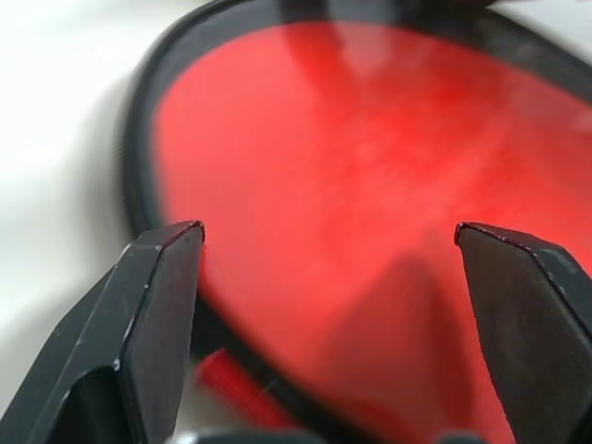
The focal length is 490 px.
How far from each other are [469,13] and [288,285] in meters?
0.151

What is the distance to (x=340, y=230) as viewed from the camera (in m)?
0.124

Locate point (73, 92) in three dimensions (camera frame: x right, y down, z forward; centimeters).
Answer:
(-7.3, -4.3, 15.8)

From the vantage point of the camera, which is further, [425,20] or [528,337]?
[425,20]

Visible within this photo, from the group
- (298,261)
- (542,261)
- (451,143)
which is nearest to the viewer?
(542,261)

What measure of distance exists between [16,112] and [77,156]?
3.0 centimetres

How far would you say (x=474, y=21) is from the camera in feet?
0.644

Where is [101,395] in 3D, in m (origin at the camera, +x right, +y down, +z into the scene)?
(-0.024, 0.021, 0.061)

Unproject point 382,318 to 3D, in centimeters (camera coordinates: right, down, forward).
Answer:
(1.9, 2.1, 10.9)

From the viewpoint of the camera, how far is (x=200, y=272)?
0.106 meters

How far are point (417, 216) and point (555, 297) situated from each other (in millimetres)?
65

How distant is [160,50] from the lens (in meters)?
0.148

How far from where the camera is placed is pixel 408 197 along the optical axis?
0.453ft

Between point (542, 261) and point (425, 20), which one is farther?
point (425, 20)

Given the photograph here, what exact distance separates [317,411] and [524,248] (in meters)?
0.046

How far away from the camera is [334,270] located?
4.53 inches

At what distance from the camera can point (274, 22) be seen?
0.568 ft

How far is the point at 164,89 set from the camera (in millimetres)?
141

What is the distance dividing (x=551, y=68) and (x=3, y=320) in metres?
0.207

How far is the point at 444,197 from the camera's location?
0.463 ft

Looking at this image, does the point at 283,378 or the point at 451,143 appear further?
the point at 451,143

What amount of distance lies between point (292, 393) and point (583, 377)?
49 millimetres

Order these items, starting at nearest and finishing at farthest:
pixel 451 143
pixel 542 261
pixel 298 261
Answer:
pixel 542 261, pixel 298 261, pixel 451 143
